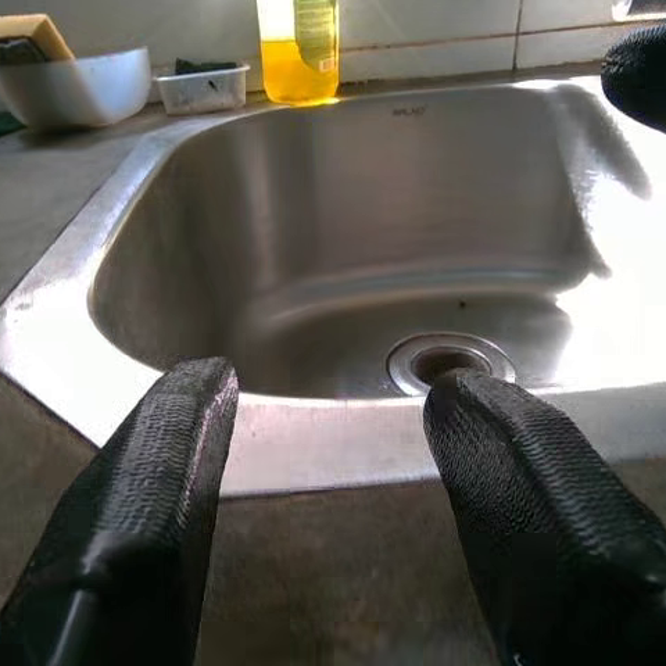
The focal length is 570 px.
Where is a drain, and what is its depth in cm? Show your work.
Pixel: (421, 360)
Edges: (389, 370), (503, 352)
Size in pixels = √((503 − 389)² + (370 − 352)²) = 115 px
Real size ≈ 10.3 cm
Depth = focal length × real size ÷ size in pixels = 570 × 10.3 ÷ 115 = 51.1 cm
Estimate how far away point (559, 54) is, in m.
0.550
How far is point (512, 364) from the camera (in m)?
0.481
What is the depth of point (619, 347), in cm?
46.8
